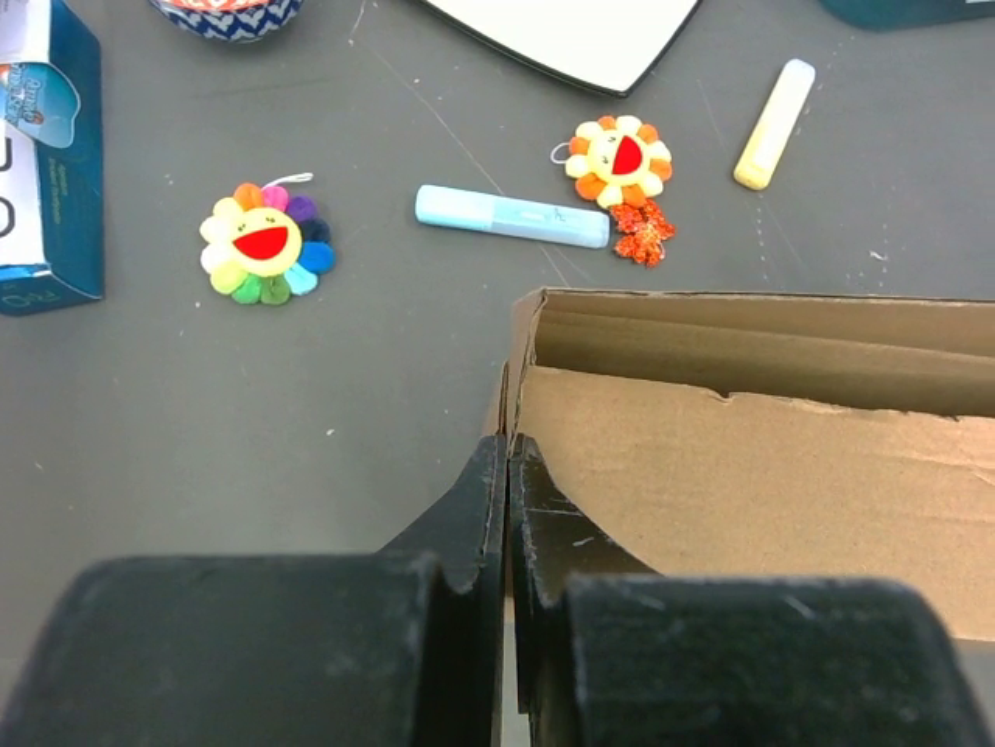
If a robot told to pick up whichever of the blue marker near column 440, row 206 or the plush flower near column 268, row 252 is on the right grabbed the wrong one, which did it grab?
the plush flower
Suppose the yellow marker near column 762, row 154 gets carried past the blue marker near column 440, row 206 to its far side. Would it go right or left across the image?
left
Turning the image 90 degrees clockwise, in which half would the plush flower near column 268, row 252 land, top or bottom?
top
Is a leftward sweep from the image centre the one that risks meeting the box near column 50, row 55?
yes
